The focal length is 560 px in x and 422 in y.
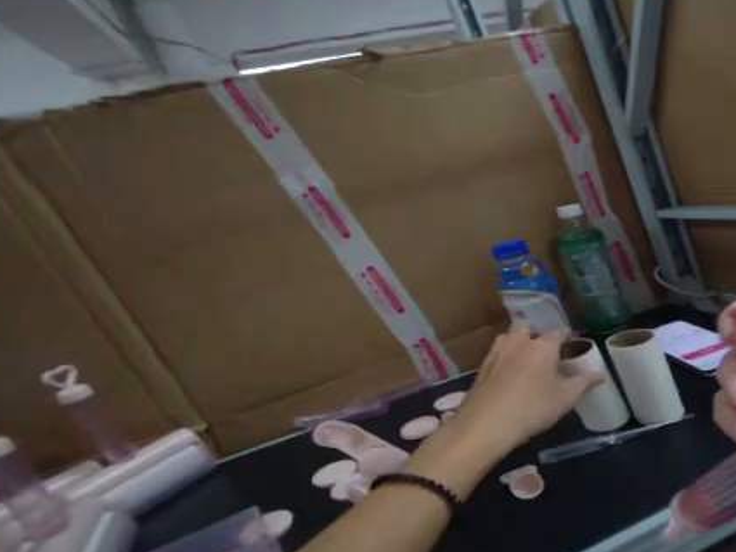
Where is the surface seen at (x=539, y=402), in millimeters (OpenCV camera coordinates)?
(111, 111, 356)

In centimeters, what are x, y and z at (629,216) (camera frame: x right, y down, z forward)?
(35.6, -11.1, 71.6)

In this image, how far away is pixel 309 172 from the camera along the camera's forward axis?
68.3 cm

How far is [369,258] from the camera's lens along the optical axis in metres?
0.704

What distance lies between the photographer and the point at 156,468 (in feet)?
2.118

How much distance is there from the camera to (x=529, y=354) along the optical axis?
0.383 metres

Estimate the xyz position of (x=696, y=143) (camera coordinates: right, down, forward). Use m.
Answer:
(0.392, -0.217, 0.605)

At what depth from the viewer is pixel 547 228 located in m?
0.706

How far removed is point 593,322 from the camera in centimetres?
66.8

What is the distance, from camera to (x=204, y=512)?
676mm

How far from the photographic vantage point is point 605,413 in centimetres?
43.7

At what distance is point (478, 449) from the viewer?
328 mm
